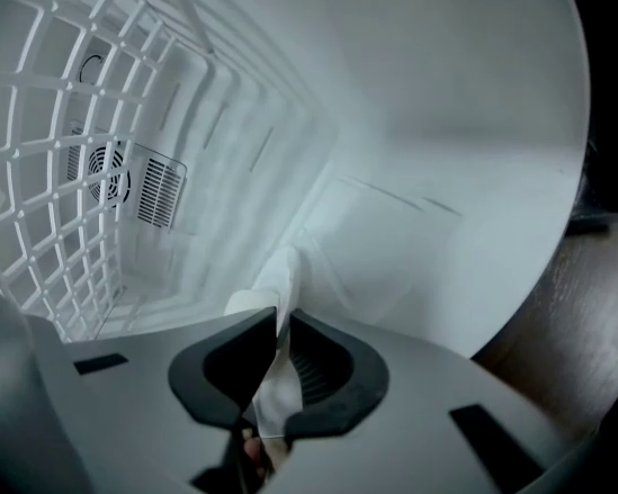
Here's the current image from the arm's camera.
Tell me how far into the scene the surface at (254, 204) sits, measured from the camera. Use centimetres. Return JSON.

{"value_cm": 20.6}

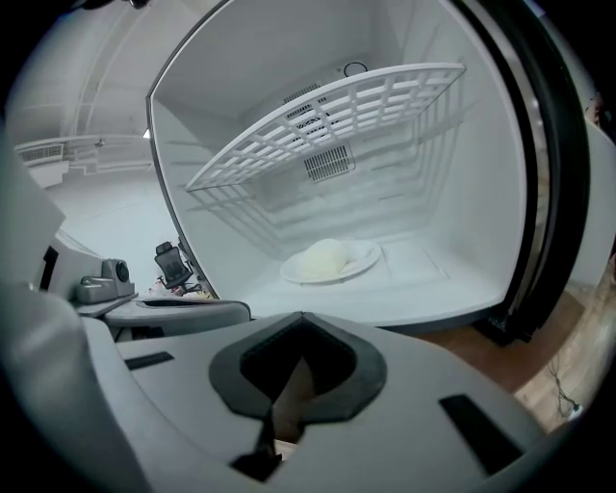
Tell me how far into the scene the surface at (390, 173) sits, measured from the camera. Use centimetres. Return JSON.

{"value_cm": 24.6}

